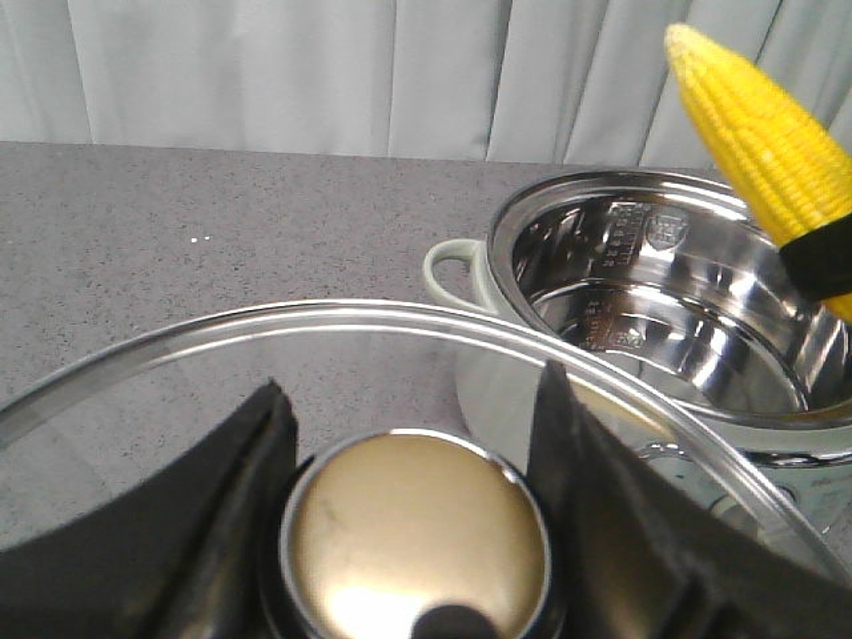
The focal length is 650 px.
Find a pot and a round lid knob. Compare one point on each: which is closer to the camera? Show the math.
Pot: pixel (648, 269), depth ≈ 48.1 cm
Round lid knob: pixel (409, 522), depth ≈ 9.5 cm
Depths: 9.5 < 48.1
Closer to the camera: round lid knob
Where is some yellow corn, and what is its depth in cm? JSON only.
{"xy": [776, 153], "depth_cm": 23.2}
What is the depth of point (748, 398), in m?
0.433
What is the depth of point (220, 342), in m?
0.196
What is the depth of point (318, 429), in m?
0.430
